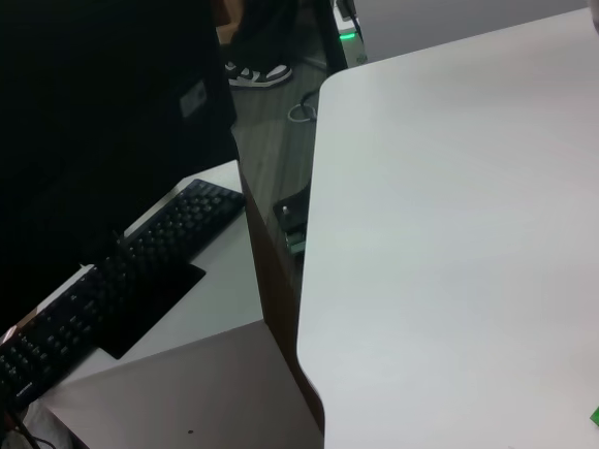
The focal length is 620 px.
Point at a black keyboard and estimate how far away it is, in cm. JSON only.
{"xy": [125, 293], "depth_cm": 83.2}
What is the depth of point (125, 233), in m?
0.93
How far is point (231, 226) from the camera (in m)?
0.91
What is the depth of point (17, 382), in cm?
78.4
